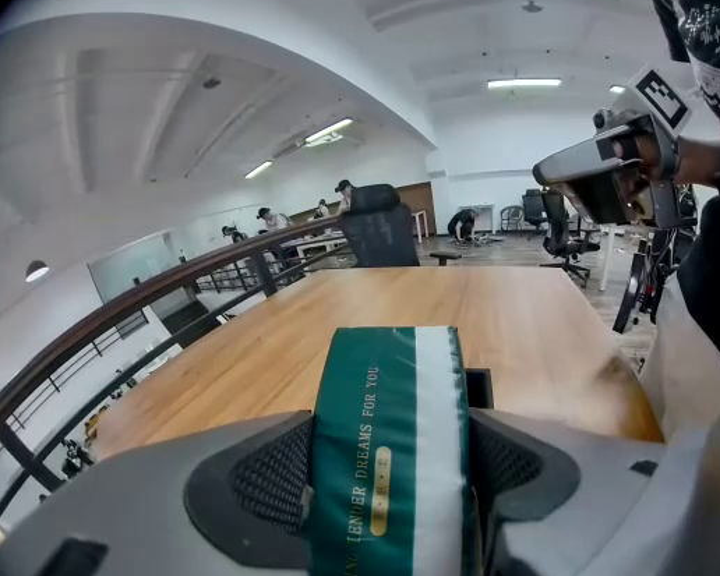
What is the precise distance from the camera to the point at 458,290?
51.2 centimetres

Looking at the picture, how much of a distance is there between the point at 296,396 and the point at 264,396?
0.061 meters

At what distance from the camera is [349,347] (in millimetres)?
98

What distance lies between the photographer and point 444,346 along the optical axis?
0.087 metres

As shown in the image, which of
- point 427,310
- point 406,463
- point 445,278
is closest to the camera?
point 406,463

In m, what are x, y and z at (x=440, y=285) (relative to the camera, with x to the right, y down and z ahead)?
(0.226, -0.011, 0.569)

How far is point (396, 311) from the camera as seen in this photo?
478mm

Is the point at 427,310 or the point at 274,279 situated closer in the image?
the point at 427,310

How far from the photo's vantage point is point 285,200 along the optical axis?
6.219 m

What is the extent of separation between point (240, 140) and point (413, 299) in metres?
5.854

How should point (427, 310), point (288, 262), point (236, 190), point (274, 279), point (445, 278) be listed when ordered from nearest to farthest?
point (427, 310), point (445, 278), point (274, 279), point (288, 262), point (236, 190)

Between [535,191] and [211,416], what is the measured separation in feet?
17.279

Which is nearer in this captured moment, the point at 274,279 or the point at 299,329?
the point at 299,329

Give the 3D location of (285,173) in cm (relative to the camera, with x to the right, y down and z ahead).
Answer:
(-227.1, -342.9, 593.2)

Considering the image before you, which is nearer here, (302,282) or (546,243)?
(302,282)

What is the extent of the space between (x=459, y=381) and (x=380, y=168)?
5.839m

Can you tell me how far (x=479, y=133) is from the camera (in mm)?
3467

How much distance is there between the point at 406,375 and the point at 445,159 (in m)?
5.207

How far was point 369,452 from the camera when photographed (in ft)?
0.212

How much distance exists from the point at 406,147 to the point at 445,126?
1.071 metres

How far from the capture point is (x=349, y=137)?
15.116 feet

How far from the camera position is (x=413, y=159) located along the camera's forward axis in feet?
15.046

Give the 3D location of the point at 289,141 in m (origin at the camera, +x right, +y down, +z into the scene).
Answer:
(-1.871, -3.766, 4.872)
